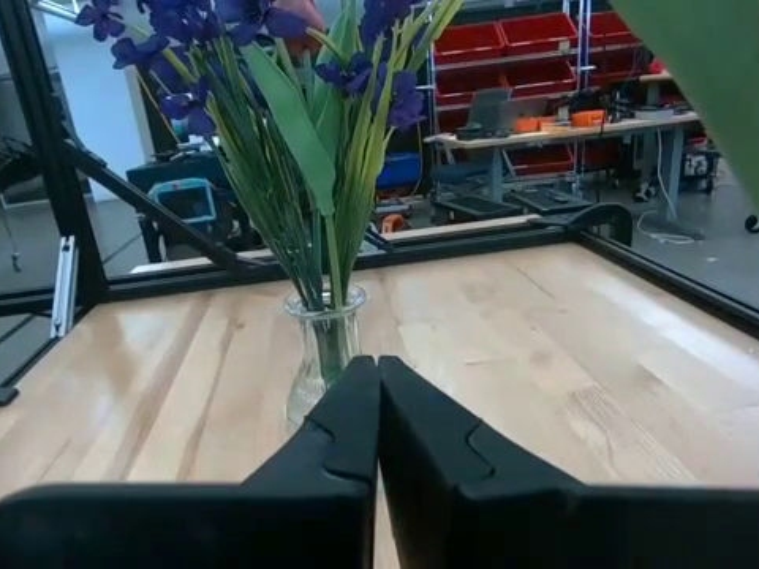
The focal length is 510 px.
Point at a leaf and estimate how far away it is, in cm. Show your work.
Position in the image: (283, 97)
Endpoints: (257, 46), (333, 198)
Apparent size = sqrt((333 - 257)^2 + (198 - 46)^2) = 170 px
Real size ≈ 8.4 cm
Depth = focal length * real size / apparent size = 510 * 8.4 / 170 = 25.2 cm
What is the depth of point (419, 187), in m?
3.91
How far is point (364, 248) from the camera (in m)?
0.78
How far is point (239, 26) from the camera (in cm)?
24.3
